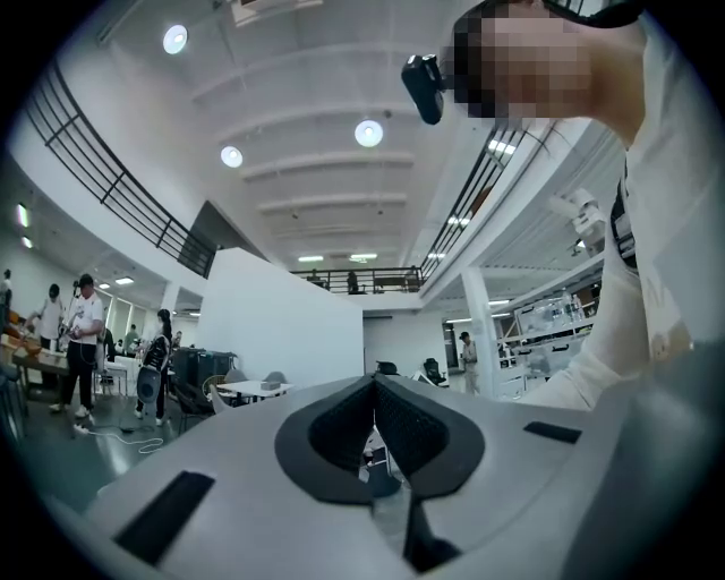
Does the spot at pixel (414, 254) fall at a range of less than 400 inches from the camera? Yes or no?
Yes.
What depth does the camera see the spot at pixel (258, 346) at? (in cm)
305.2 centimeters.
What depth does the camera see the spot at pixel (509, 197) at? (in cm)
151.9 centimeters.
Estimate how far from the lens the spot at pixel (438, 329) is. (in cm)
545.5 centimeters.
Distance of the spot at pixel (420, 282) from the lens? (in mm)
5628 millimeters.
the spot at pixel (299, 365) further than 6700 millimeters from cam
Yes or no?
No.
